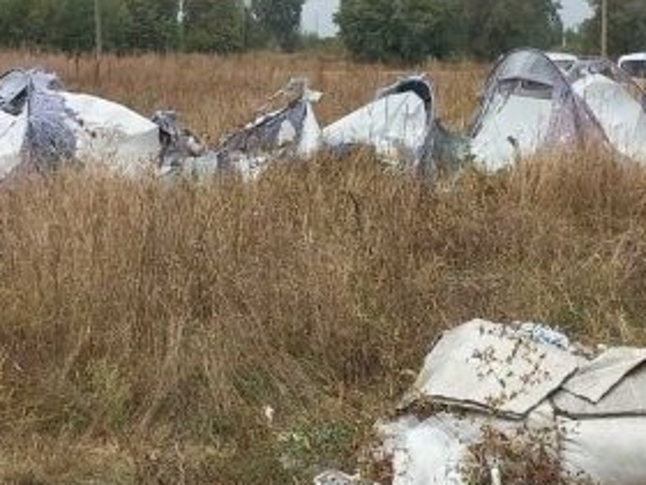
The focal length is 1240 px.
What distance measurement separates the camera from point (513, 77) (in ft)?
31.5

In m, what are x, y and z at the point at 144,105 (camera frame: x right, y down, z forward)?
(-2.17, -1.67, 15.61)

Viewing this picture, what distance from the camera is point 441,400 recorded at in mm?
3570

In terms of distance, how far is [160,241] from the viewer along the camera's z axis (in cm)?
560

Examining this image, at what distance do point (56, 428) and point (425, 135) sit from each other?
177 inches

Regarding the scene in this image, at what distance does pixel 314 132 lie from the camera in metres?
8.81

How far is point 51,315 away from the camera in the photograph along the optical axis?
513cm

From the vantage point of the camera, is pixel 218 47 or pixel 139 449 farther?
pixel 218 47

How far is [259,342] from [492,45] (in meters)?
32.2

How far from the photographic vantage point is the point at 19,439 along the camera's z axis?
439 centimetres

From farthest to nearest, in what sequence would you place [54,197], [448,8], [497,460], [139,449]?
[448,8], [54,197], [139,449], [497,460]

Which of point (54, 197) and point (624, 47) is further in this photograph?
point (624, 47)

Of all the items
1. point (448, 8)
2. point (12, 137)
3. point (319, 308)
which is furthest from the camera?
point (448, 8)

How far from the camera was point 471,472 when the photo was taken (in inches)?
127

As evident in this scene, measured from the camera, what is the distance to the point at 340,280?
5210mm

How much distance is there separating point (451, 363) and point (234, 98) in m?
10.9

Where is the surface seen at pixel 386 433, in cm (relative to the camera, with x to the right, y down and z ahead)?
(19, 55, 357)

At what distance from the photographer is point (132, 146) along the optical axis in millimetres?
9122

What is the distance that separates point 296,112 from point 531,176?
2503 mm

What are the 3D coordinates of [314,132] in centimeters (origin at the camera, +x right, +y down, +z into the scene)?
(-5, -76, 881)

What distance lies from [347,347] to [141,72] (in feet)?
48.6

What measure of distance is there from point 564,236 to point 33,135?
405cm

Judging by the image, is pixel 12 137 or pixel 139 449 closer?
pixel 139 449
